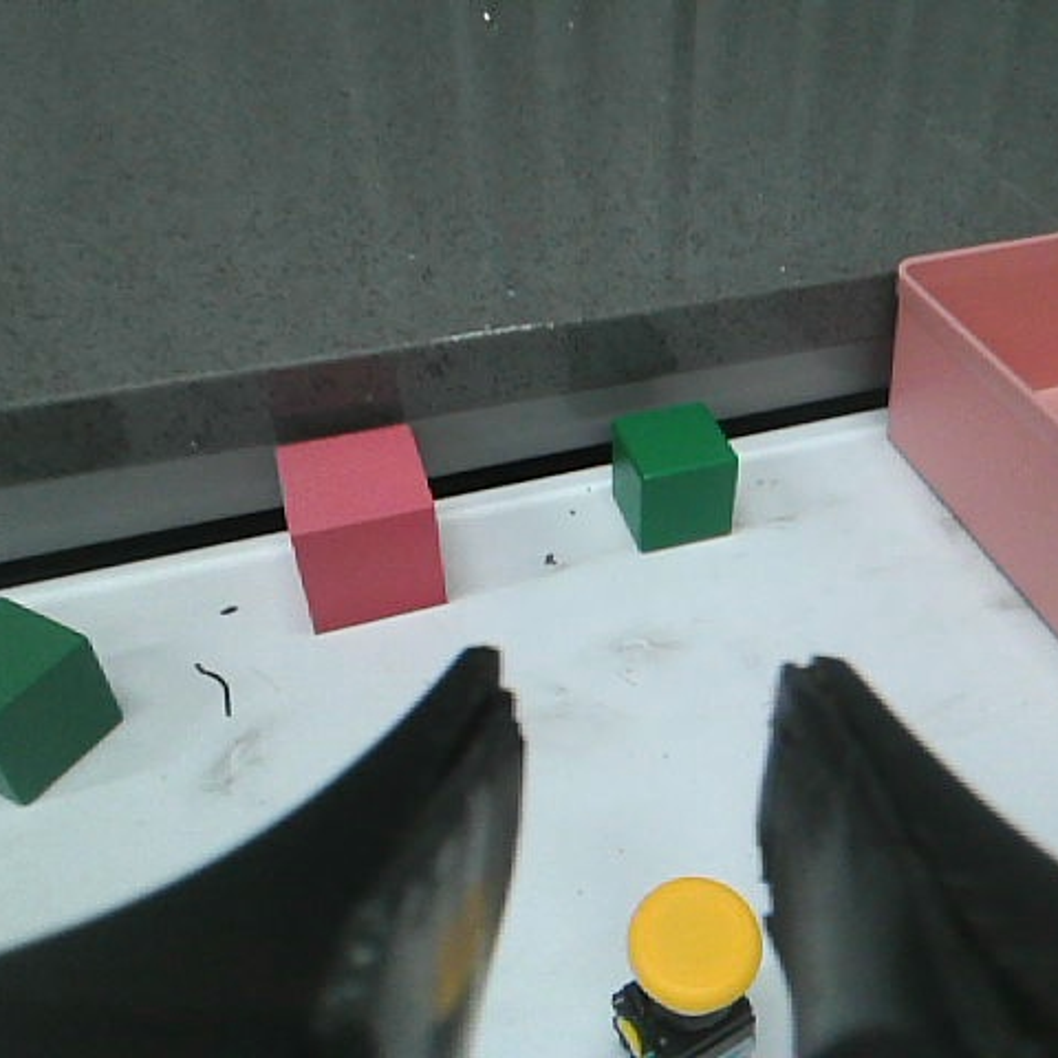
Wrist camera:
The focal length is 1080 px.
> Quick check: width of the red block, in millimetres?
58 mm
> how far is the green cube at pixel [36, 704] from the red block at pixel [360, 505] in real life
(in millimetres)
137 mm
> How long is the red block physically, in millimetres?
84 mm
